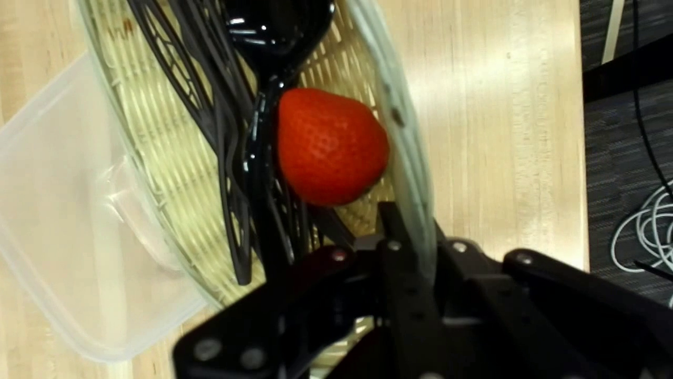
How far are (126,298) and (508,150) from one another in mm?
357

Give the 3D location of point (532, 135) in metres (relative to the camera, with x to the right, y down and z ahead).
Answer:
(0.152, -0.042, 0.299)

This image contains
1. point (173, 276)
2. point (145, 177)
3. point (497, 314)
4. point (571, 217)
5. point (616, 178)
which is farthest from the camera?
point (616, 178)

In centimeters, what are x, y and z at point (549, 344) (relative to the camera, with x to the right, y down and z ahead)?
(4.2, 3.1, 7.7)

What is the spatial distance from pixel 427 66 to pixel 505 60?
58 millimetres

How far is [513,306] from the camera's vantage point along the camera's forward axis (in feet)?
0.298

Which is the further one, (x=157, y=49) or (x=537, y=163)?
(x=537, y=163)

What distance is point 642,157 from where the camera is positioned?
117.2 cm

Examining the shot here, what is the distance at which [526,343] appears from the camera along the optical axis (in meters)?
0.077

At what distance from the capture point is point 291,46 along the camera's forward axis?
161 millimetres

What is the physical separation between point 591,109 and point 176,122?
133.2 centimetres

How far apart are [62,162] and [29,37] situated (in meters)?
0.117

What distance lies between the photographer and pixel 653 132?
1178 millimetres

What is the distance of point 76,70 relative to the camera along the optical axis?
0.347 metres

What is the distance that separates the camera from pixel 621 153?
1181 millimetres

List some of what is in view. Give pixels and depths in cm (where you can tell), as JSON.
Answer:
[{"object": "woven straw basket", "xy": [158, 142], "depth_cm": 21.2}, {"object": "shiny black spoon", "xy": [278, 31]}, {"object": "red strawberry", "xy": [331, 147], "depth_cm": 15.0}]

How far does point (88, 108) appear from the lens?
0.347 metres

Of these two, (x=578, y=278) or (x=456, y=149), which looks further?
(x=456, y=149)
